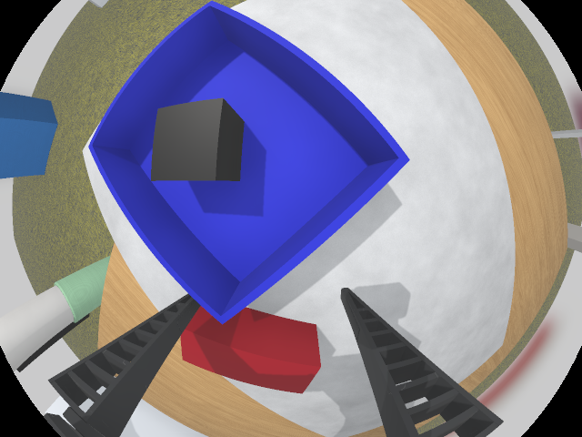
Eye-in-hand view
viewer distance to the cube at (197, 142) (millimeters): 90
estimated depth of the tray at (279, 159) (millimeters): 134
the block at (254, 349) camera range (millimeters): 114
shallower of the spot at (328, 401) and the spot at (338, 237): spot at (338, 237)
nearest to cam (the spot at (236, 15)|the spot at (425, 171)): spot at (236, 15)
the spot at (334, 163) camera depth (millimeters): 133
